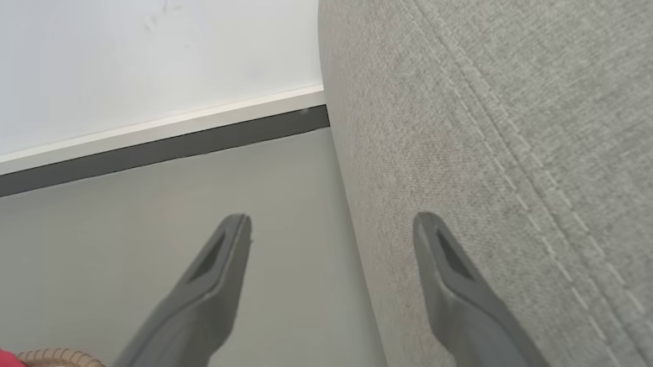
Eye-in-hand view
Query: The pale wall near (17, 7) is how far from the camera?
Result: 44.9 cm
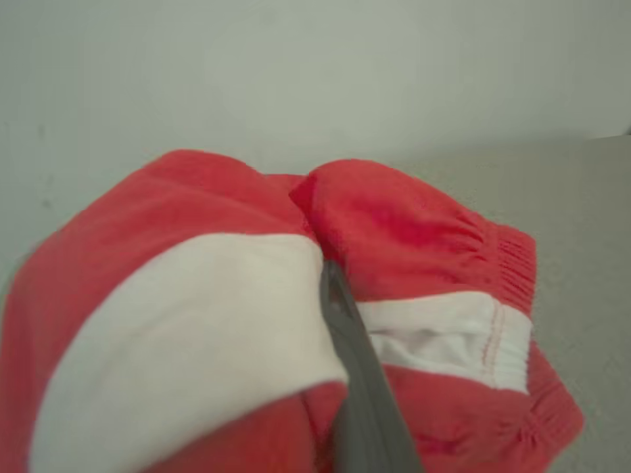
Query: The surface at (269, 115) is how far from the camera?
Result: 37.8 cm
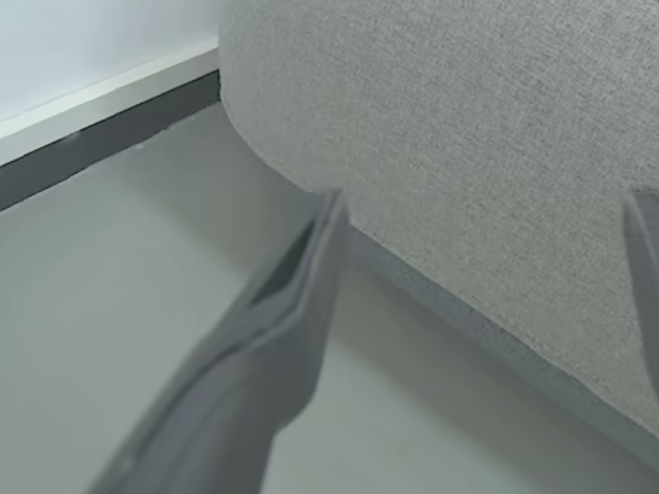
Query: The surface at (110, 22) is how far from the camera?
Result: 52.1 cm
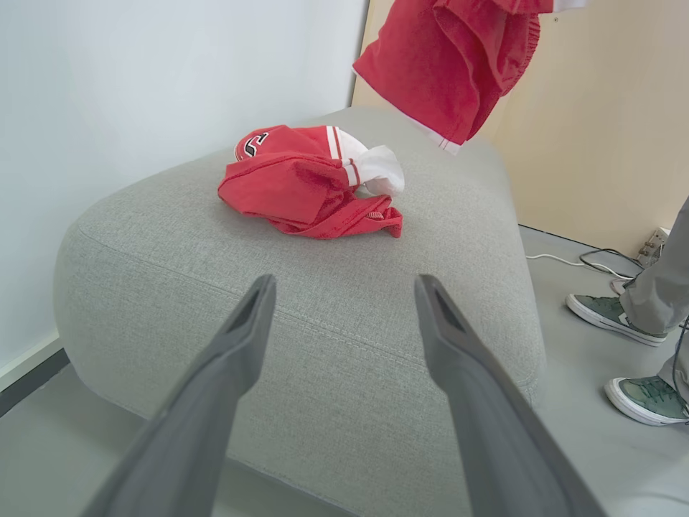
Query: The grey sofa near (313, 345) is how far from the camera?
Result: 30.4 cm
